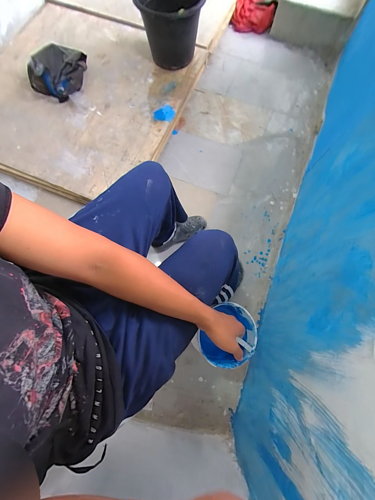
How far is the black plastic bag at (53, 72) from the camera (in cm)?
110.4
